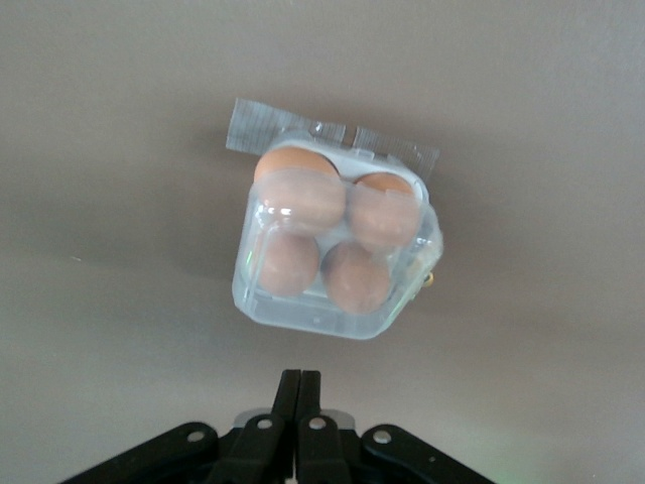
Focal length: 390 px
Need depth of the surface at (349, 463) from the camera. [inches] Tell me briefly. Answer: The surface at (349, 463) has a depth from the camera of 4.2 in.
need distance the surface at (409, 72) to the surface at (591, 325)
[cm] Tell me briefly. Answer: The 3D distance between the surface at (409, 72) and the surface at (591, 325) comes to 27.6 cm.
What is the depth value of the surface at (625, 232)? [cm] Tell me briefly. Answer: The surface at (625, 232) appears at a camera distance of 29.3 cm.
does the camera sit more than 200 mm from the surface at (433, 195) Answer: yes
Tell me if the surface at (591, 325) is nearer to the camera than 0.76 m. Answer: yes
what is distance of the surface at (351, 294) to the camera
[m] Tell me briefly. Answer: The estimated depth of the surface at (351, 294) from the camera is 0.241 m.
